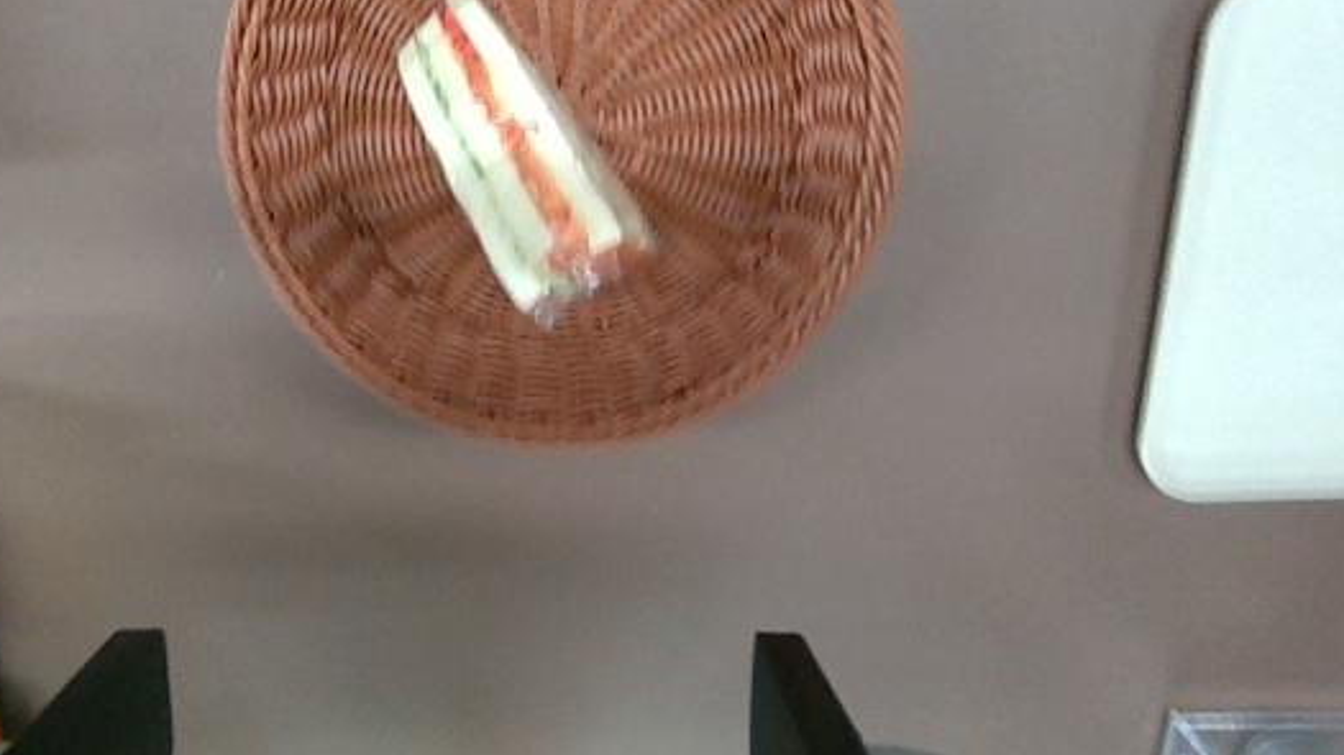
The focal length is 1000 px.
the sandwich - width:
57 millimetres
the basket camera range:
443 millimetres
